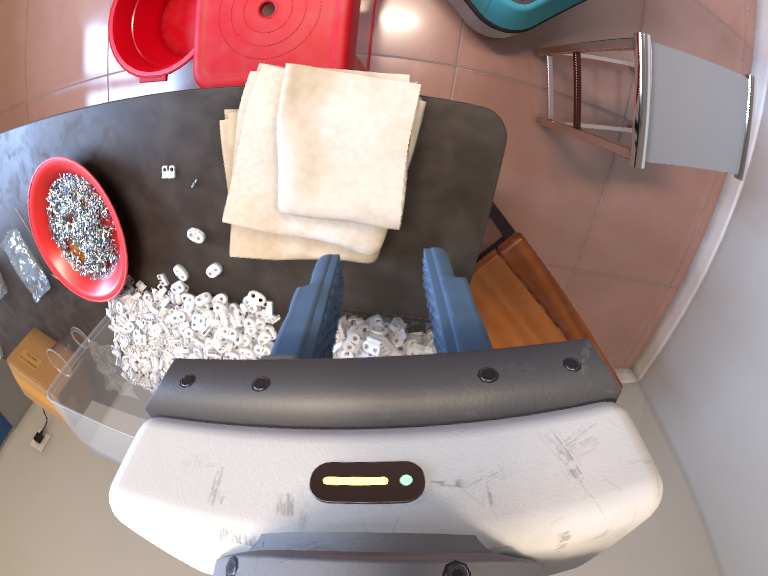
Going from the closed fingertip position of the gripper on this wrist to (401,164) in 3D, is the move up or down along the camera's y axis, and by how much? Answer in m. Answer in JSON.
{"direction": "up", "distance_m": 0.094}

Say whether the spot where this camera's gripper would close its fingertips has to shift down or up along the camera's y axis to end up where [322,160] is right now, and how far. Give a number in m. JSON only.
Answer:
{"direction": "up", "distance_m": 0.099}

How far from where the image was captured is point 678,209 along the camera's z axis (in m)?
1.001

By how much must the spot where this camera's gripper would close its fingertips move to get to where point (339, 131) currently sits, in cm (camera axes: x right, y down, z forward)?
(-3.6, -12.0, 9.6)

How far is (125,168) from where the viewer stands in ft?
0.984

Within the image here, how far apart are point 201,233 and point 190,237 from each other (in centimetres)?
1.6

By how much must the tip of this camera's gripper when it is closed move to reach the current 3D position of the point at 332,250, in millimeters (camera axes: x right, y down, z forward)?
(-51, -29, 176)

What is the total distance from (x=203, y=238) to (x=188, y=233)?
0.065ft

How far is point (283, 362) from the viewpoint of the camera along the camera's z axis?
78 millimetres

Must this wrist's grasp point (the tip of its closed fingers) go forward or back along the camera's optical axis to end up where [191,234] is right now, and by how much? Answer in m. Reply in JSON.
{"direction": "forward", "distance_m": 0.183}

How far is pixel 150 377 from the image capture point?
428mm

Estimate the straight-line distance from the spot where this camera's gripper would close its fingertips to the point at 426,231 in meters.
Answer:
0.192

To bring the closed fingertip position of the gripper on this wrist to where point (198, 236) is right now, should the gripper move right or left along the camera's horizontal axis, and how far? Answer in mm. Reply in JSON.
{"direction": "left", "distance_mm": 208}

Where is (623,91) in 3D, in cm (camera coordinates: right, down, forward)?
(78.6, -64.5, 79.7)

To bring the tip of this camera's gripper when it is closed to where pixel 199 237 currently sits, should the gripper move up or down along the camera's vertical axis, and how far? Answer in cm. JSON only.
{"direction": "up", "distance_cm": 4.9}

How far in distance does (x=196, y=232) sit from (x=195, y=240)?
0.011 metres

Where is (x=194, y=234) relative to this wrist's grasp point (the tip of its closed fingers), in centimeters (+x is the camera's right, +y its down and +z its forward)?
(-21.2, -5.1, 17.7)

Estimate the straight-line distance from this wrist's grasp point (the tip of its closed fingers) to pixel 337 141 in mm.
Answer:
156

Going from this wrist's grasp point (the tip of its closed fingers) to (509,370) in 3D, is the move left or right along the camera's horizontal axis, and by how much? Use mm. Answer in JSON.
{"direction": "right", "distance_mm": 28}

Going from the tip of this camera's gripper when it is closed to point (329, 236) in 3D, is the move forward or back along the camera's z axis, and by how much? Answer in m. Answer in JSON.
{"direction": "forward", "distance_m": 0.151}
